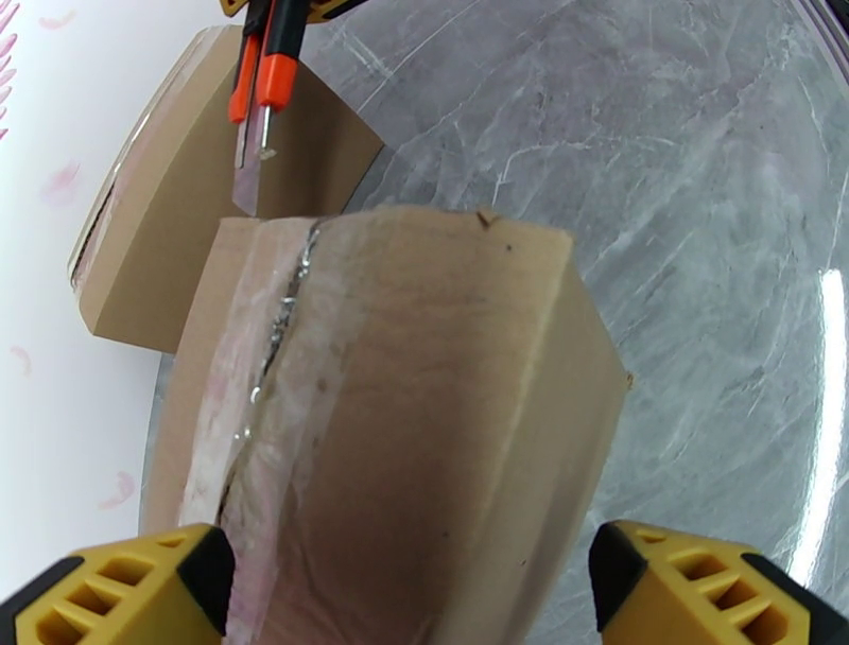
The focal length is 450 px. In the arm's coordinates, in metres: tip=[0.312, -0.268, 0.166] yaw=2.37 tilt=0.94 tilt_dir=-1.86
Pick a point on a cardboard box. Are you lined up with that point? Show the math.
Cardboard box: pixel (149, 233)
Going straight down, the gripper lands at: (426, 550)
Gap right in the picture ≈ -0.205 m
Gap up in the picture ≈ 0.153 m
Picture right, in the arm's axes = (cos(yaw), sin(yaw)) = (cos(2.37), sin(2.37)) = (-0.717, 0.697)
Picture up, in the arm's axes = (-sin(yaw), cos(yaw)) = (-0.697, -0.717)
Move = gap right × picture right + gap up × picture up = -0.205 × (-0.717, 0.697) + 0.153 × (-0.697, -0.717) = (0.040, -0.253) m
New position = tip + move = (0.312, -0.268) + (0.040, -0.253) = (0.352, -0.521) m
Length of the move = √(0.040² + (-0.253)²) = 0.256 m
Lined up (within 0.02 m)? 0.256 ≥ 0.02, so no
